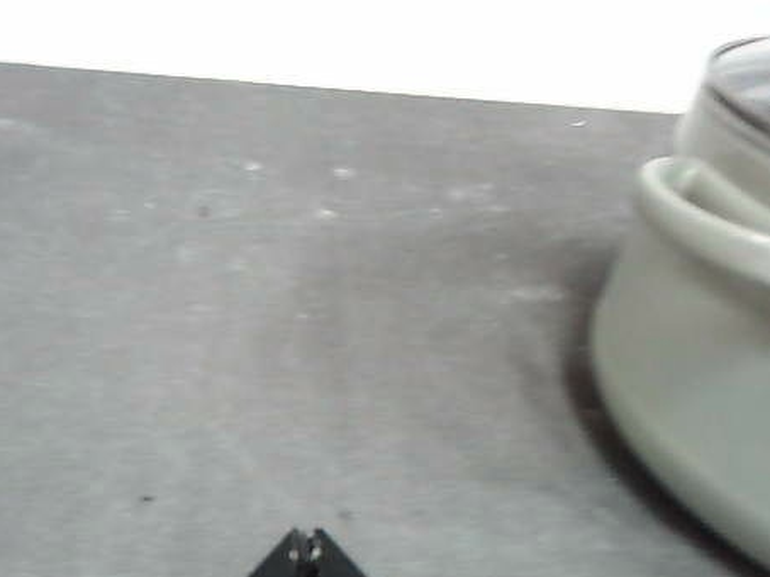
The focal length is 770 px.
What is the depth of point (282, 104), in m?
0.64
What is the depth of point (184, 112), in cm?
60.5
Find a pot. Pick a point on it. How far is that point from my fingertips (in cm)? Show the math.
Where the fingertips would meet: pixel (305, 555), depth: about 13.3 cm
Pot: pixel (726, 382), depth: about 24.3 cm
Ahead = object depth - fingertip depth = 24.3 - 13.3 = 11.0 cm
Right of the fingertips: about 13.2 cm
Down from the fingertips: about -3.2 cm
Distance = sqrt(ahead^2 + right^2 + down^2) = sqrt(11.0^2 + 13.2^2 + (-3.2)^2) = 17.5 cm
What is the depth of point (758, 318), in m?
0.22
